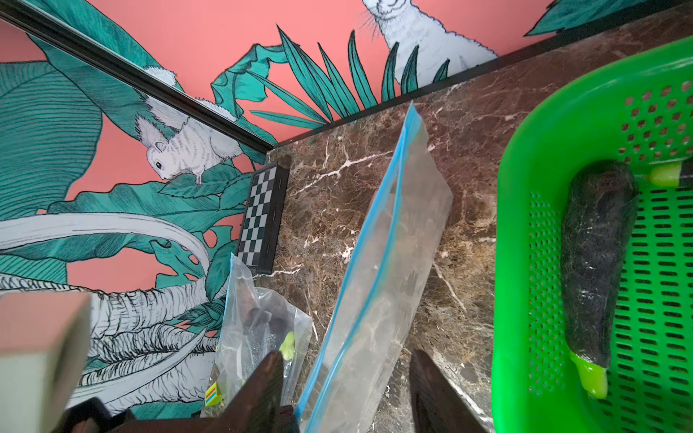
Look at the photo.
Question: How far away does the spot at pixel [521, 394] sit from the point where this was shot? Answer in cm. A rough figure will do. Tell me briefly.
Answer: The estimated depth of the spot at pixel [521, 394] from the camera is 15 centimeters.

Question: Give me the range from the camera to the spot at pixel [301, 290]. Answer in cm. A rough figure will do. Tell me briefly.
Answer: In this image, the depth of the spot at pixel [301, 290] is roughly 46 centimeters.

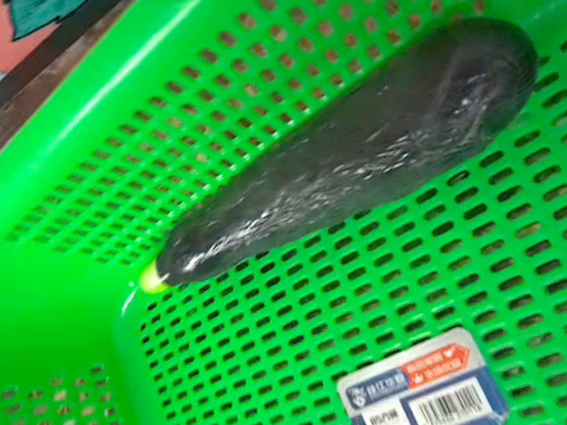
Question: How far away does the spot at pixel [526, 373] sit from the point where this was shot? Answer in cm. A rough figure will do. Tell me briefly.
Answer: The estimated depth of the spot at pixel [526, 373] from the camera is 19 centimeters.

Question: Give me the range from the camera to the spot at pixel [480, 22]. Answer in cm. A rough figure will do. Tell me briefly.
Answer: In this image, the depth of the spot at pixel [480, 22] is roughly 18 centimeters.

